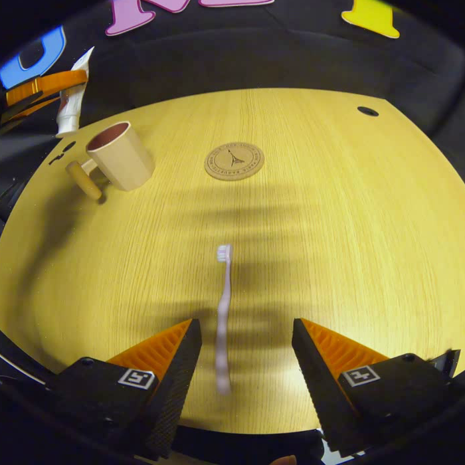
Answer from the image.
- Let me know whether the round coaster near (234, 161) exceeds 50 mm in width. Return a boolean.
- True
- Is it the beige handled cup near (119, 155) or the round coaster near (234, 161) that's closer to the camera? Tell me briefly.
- Pretty sure it's the beige handled cup.
